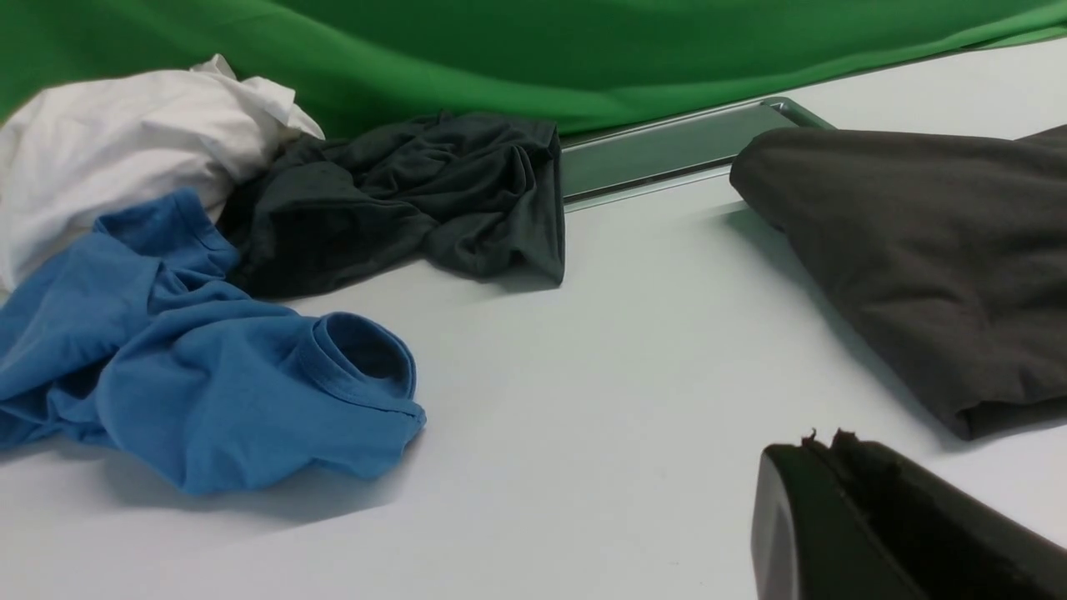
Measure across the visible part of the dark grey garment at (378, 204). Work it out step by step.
Actual size ≈ 23.9 cm
Opposite edges: (224, 213), (562, 195)
Size in pixels = √((562 - 224)² + (213 - 195)²) = 338 px
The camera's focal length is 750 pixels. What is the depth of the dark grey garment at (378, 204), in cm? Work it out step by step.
Depth = focal length · actual size / size in pixels = 750 · 23.9 / 338 = 53.0 cm
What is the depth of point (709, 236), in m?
0.483
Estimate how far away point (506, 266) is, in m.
0.480
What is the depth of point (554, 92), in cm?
62.9
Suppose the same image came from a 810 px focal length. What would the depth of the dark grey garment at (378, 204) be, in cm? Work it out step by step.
Depth = focal length · actual size / size in pixels = 810 · 23.9 / 338 = 57.3 cm
